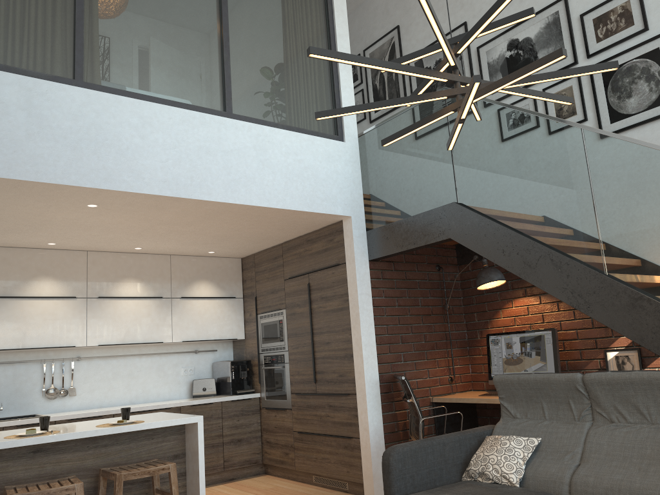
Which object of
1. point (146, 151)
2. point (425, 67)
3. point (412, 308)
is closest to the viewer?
point (146, 151)

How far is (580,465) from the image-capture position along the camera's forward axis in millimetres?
3114

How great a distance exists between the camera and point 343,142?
17.2 ft

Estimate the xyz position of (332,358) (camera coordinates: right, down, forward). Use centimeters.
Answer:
(3, 102, 522)

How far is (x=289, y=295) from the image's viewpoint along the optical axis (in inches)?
231

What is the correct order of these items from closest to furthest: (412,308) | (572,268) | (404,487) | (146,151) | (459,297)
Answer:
1. (404,487)
2. (572,268)
3. (146,151)
4. (412,308)
5. (459,297)

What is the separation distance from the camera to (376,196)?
16.9 ft

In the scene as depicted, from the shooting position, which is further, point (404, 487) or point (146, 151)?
point (146, 151)

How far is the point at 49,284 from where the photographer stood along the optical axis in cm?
545

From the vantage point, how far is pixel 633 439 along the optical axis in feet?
9.89

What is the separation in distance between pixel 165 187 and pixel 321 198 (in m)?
1.38

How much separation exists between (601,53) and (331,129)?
7.70ft

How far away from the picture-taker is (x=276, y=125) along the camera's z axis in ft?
15.9

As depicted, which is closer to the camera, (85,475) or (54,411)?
(85,475)

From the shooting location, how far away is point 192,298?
6.28 meters

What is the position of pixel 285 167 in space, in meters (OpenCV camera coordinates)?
(-0.37, -0.67, 4.78)

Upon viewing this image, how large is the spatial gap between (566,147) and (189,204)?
270 centimetres

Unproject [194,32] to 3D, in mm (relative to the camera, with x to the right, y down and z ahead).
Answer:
(-1083, -1715, 4561)

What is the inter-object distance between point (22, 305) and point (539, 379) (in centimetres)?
449

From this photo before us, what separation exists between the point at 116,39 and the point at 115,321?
282cm

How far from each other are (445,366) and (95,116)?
3712mm

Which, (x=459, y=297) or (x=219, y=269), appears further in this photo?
(x=219, y=269)

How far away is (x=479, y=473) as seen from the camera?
3355mm
